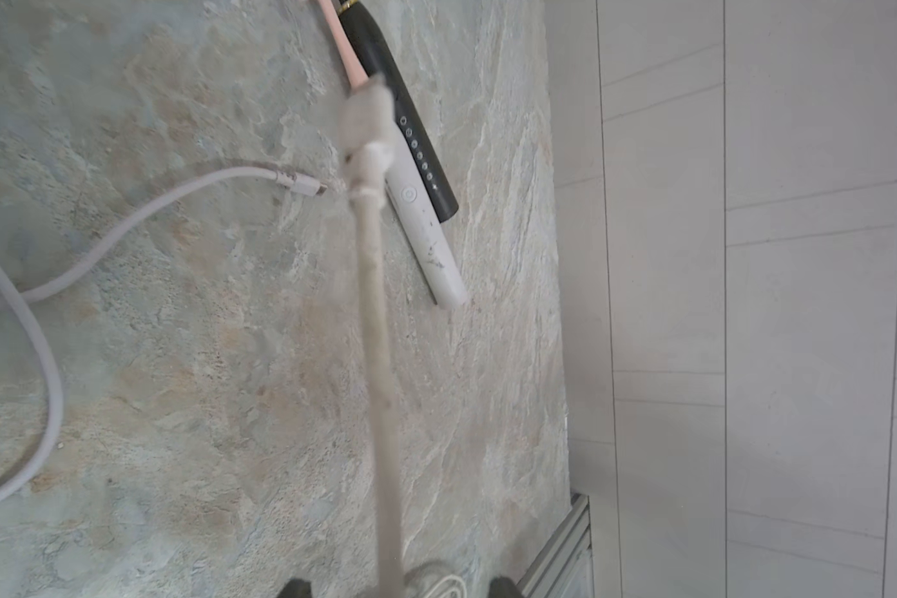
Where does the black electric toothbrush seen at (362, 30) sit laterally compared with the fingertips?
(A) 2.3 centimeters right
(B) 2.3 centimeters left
(B)
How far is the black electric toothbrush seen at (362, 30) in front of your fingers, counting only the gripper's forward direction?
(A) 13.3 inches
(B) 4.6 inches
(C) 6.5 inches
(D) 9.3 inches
(D)
